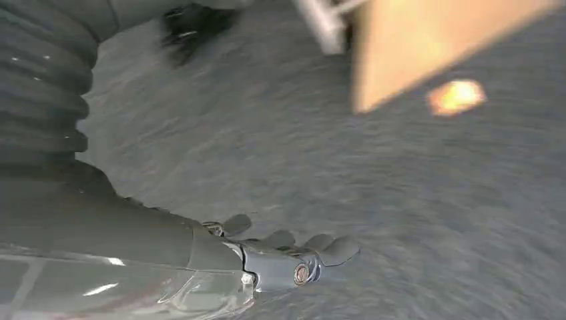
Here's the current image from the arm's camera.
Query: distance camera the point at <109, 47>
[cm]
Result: 78.3
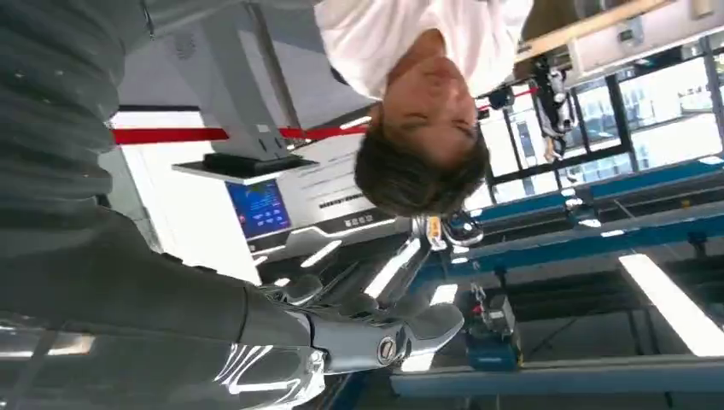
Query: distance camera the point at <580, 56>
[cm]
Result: 237.8
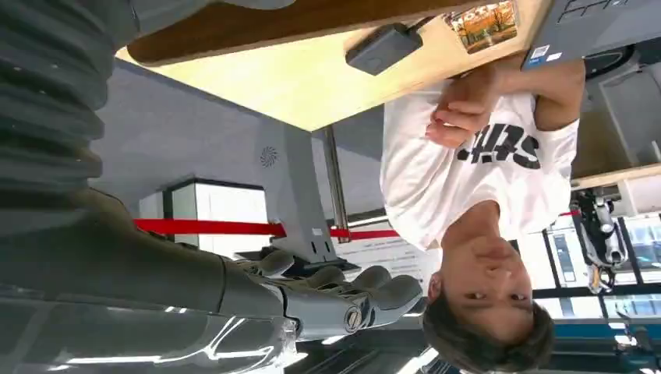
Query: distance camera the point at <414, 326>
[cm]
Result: 667.0
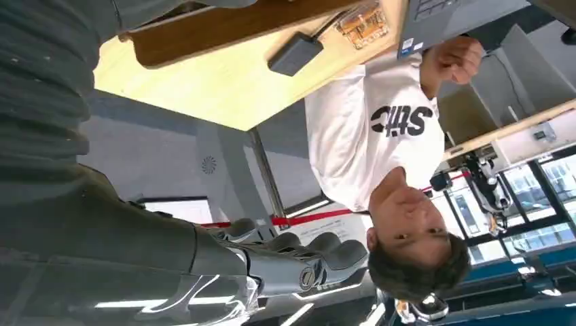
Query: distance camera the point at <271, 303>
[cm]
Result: 798.9
